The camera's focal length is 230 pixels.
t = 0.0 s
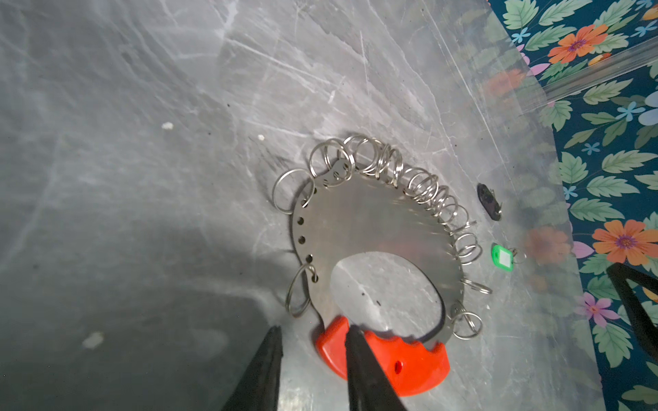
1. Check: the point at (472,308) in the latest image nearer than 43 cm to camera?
Yes.
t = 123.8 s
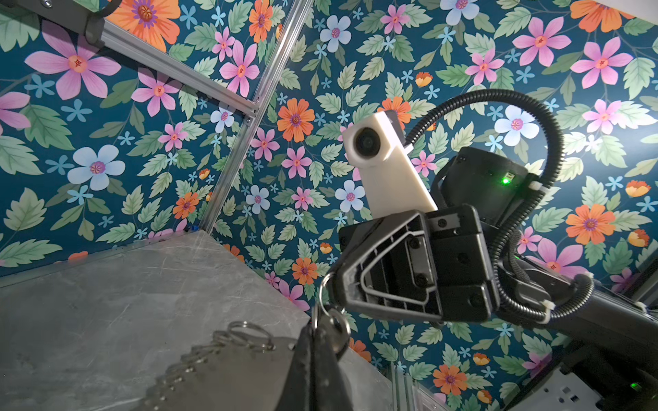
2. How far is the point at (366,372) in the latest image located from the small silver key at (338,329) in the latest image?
63.7 cm.
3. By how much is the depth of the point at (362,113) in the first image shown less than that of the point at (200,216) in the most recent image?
60.4 cm.
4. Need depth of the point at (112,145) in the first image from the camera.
8.3 cm.
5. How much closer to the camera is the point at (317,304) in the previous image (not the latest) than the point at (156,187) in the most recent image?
44.5 cm.
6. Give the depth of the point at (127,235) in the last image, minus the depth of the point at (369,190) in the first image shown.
39.9 cm.
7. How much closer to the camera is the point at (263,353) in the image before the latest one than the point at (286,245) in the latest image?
66.8 cm.
